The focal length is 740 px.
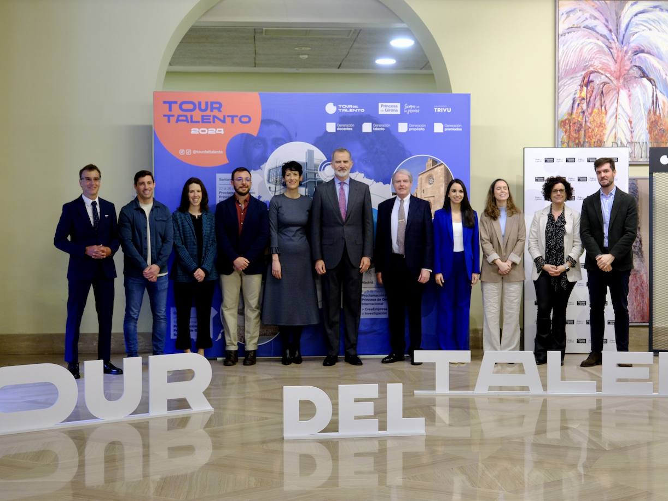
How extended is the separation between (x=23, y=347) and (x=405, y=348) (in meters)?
3.65

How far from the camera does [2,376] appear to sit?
3.96 metres

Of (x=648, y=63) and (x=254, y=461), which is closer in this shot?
(x=254, y=461)

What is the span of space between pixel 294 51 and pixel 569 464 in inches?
323

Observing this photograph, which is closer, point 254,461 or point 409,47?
point 254,461

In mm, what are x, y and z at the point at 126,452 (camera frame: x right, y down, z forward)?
(-1028, 1000, 3692)

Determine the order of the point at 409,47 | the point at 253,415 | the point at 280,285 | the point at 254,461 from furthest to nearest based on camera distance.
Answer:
the point at 409,47 > the point at 280,285 > the point at 253,415 > the point at 254,461

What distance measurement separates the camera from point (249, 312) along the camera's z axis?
647 cm

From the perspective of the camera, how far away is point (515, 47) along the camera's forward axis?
7.42 m

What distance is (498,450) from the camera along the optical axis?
12.0 ft

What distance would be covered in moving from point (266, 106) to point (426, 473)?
14.0ft

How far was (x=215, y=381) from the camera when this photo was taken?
5.60 m

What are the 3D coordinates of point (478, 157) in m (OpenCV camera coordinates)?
(1.45, -0.94, 7.41)

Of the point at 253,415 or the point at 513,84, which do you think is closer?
the point at 253,415

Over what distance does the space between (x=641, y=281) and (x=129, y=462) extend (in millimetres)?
5492

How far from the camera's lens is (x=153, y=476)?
3283 millimetres

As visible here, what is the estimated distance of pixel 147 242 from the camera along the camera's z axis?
6107 mm

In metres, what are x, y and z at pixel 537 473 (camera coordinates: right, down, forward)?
(0.91, 0.99, 3.28)

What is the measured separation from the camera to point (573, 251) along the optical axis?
20.9ft

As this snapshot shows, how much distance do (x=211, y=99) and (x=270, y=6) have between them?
73.2 inches

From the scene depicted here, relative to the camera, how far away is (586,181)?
704 centimetres

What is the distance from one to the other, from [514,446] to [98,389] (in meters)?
2.33

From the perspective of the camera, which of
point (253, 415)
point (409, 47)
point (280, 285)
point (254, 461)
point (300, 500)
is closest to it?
point (300, 500)
